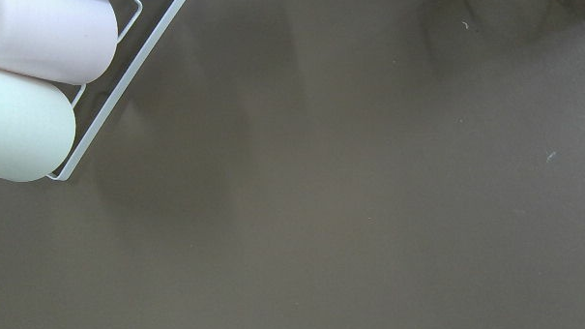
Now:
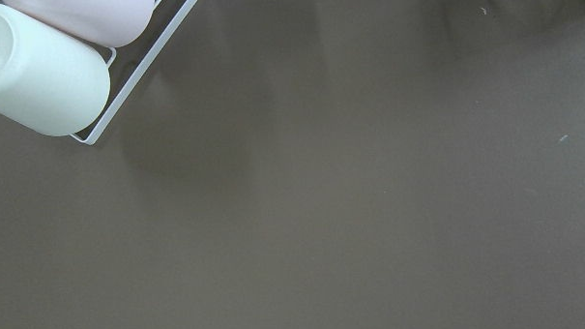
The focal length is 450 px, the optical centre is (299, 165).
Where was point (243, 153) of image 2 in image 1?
[221, 183]
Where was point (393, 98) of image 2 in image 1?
[374, 120]
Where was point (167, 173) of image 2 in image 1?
[144, 207]
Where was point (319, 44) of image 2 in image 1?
[296, 67]
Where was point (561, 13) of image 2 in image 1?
[545, 24]
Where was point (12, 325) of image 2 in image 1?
out of view
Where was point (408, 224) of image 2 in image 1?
[394, 251]
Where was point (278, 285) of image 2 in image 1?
[263, 319]
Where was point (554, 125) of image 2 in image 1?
[541, 142]
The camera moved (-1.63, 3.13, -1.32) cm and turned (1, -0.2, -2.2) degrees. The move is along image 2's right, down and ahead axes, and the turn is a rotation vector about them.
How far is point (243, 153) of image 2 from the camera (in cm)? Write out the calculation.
Match in image 1: (221, 183)
Lens distortion: small
Corrected for the turn = (221, 183) rotated by (-1, 0.2, 2.2) degrees = (222, 188)
Disparity in y = 188 - 153 = 35 px
Pixels from centre = 188 - 165 = 23 px
Depth = (focal length * move down - pixels from centre * move ahead) / disparity = (450 * 3.13 - 23 * (-1.32)) / 35 = (1408.5 - (-30.36)) / 35 = 1438.86 / 35 = 41.1 cm
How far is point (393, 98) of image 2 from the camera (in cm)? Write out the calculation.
Match in image 1: (374, 120)
Lens distortion: small
Corrected for the turn = (374, 120) rotated by (-1, 0.2, 2.2) degrees = (377, 131)
Disparity in y = 131 - 98 = 33 px
Pixels from centre = 131 - 165 = -34 px
Depth = (focal length * move down - pixels from centre * move ahead) / disparity = (450 * 3.13 - (-34) * (-1.32)) / 33 = (1408.5 - 44.88) / 33 = 1363.62 / 33 = 41.3 cm
